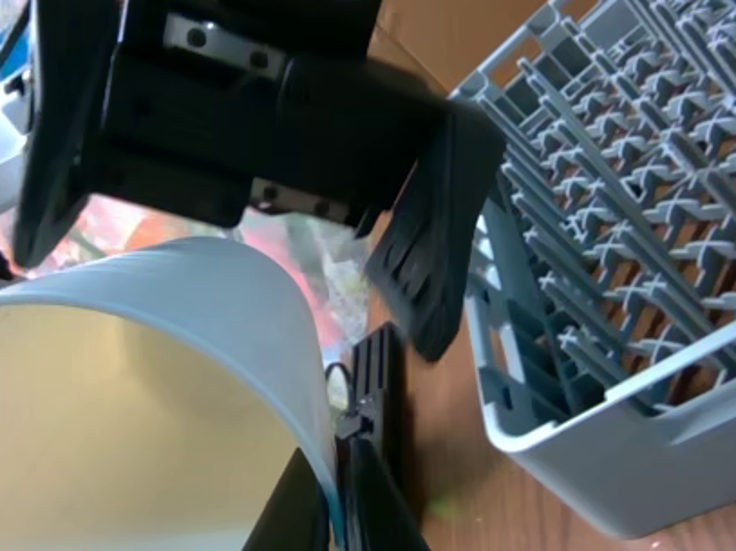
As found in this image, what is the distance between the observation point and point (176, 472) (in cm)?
13.8

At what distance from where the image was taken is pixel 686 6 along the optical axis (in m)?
0.568

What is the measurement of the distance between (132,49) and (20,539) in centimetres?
13.5

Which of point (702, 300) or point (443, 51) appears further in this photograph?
point (443, 51)

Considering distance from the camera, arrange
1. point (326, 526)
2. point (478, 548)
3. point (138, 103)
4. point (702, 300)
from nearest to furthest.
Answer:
point (326, 526), point (138, 103), point (702, 300), point (478, 548)

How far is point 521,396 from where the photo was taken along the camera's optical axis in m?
0.369

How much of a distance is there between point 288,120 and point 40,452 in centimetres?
11.8

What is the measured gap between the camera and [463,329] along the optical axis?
57.5 centimetres

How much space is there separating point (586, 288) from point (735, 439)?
171 mm

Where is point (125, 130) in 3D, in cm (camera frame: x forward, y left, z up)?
(18.1, 7.7, 4.6)

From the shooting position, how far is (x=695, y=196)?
1.421 ft

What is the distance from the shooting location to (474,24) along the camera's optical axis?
0.806 m

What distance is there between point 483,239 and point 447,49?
1.399 ft

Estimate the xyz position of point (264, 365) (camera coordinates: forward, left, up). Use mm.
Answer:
(87, 16, -14)

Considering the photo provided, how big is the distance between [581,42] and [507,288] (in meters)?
0.319

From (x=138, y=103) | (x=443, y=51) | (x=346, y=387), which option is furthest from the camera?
(x=443, y=51)

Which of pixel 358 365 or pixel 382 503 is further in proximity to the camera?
pixel 358 365

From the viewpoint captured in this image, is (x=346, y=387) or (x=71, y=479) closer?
(x=71, y=479)

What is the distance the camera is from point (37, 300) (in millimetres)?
78

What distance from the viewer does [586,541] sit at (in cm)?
36.0

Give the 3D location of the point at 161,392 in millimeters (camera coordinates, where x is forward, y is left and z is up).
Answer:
(144, 52, -30)

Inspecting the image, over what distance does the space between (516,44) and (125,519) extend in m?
0.637

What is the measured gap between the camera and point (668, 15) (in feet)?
1.612
